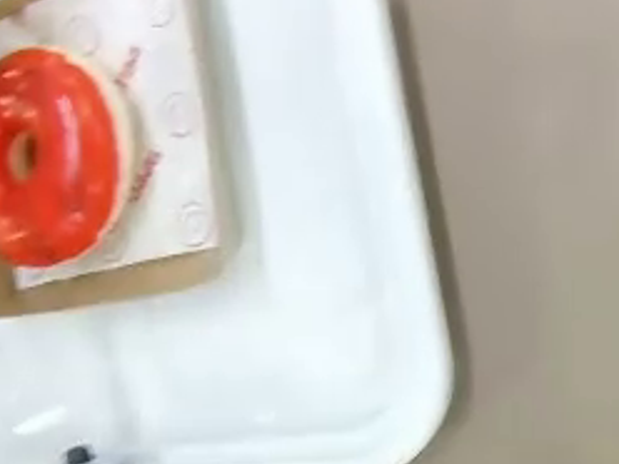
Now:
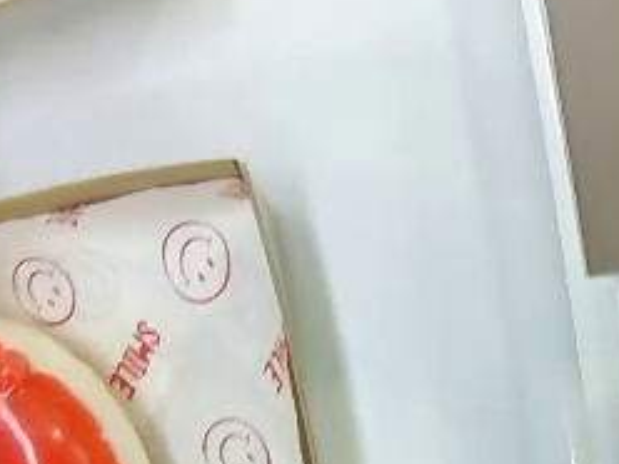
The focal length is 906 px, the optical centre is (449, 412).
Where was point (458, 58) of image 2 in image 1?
out of view
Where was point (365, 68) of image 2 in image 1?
out of view
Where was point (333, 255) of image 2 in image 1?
out of view
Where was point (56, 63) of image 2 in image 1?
out of view
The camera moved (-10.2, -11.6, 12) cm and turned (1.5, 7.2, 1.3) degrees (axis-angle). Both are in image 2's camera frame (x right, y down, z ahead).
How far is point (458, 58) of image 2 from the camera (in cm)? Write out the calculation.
Match in image 1: out of view, so can't triangulate
Estimated depth: about 17.1 cm
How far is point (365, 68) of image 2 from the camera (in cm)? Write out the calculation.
Match in image 1: out of view, so can't triangulate
Estimated depth: about 17.5 cm
